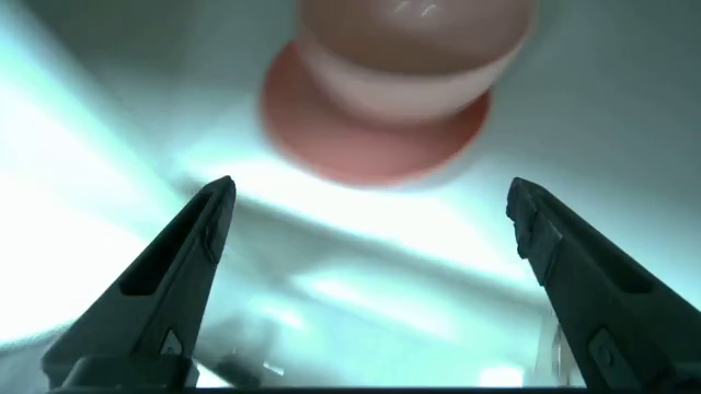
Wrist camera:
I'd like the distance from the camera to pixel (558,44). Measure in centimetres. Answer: 26.4
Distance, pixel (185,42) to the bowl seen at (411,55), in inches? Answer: 7.7
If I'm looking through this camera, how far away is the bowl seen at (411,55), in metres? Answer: 0.266
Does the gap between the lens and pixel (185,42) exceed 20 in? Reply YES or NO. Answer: NO
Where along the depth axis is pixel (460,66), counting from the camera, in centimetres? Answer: 24.9
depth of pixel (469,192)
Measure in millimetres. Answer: 226
